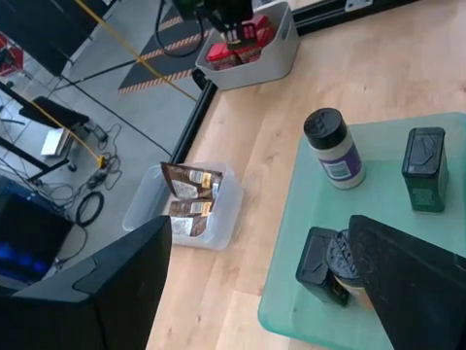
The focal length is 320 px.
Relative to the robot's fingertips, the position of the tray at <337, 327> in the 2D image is lower.
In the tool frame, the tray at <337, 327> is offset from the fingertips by 11 centimetres to the right, 21 centimetres down and 16 centimetres forward.
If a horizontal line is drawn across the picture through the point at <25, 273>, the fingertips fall above it.
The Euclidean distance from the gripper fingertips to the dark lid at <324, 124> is 27 centimetres.
